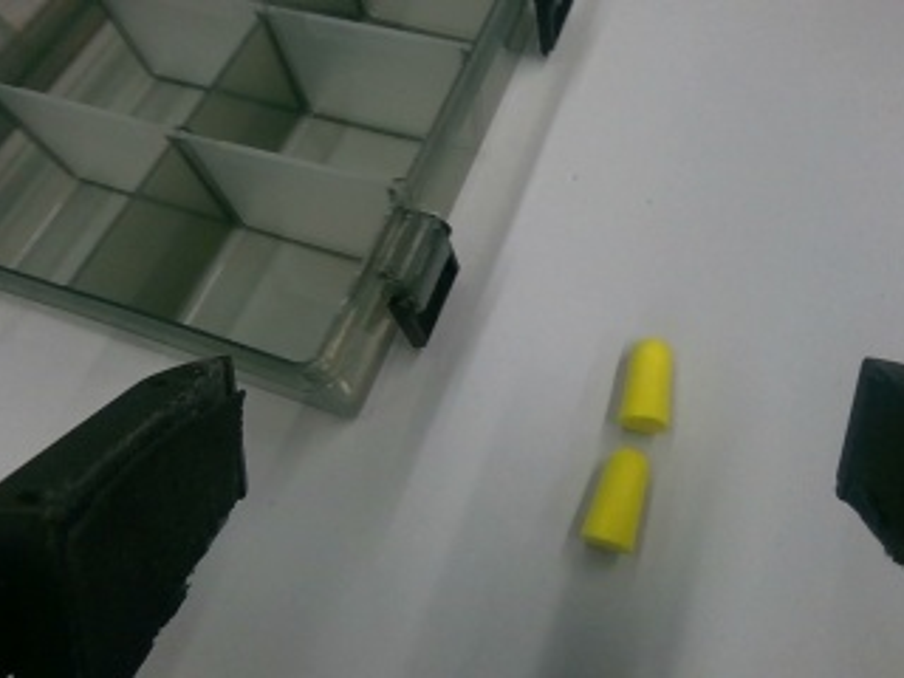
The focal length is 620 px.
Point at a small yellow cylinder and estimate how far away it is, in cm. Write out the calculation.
Position in the image: (617, 504)
Endpoints: (606, 549), (627, 447)
Size in the image = sqrt((627 - 606)**2 + (549 - 447)**2) = 104 px
True size ~ 2.5 cm
Distance from the camera = focal length * true size / size in the image = 620 * 2.5 / 104 = 14.9 cm
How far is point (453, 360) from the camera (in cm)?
17.5
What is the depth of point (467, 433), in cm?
16.7
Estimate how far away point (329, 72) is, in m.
0.190
